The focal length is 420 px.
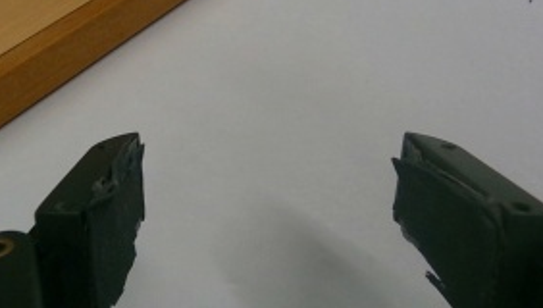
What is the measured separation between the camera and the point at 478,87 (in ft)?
0.569

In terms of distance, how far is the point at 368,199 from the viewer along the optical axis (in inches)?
5.70

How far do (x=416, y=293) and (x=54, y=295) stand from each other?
4.00 inches

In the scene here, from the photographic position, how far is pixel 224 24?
7.43 inches

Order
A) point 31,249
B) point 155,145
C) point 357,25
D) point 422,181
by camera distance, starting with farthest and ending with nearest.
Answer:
point 357,25 → point 155,145 → point 422,181 → point 31,249

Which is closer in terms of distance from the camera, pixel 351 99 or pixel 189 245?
pixel 189 245

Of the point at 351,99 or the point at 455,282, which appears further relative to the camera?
the point at 351,99

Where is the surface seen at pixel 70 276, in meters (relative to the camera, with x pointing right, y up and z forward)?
(-0.033, -0.020, 0.067)

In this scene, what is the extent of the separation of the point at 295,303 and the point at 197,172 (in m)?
0.055

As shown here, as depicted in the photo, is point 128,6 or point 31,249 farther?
point 128,6

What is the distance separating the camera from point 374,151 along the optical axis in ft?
0.509

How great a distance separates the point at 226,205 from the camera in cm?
14.1

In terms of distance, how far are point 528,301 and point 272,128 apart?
101 millimetres

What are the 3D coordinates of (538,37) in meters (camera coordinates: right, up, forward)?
(0.116, 0.051, 0.191)

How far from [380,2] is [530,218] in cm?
15.5

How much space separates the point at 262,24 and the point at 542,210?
145 mm

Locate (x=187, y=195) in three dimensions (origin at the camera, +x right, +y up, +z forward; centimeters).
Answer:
(-2.9, -1.4, 14.3)

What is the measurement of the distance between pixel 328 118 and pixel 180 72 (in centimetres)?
6.4

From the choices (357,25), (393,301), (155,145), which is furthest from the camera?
(357,25)

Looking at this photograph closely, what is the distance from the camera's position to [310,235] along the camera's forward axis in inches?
5.39

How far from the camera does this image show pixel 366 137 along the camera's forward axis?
0.519ft

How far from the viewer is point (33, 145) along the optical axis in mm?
151

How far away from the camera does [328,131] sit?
0.159 m
